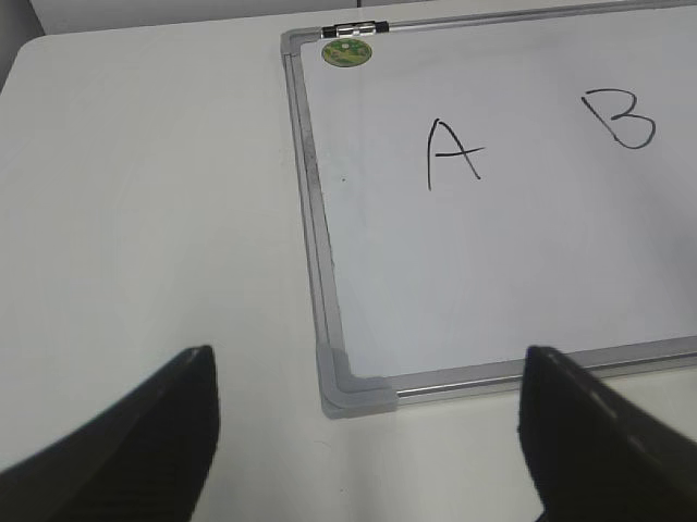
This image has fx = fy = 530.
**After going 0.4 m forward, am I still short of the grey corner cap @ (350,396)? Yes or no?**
no

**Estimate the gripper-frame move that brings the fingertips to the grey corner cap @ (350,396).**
0.003 m to the left, 0.142 m down, 0.191 m forward

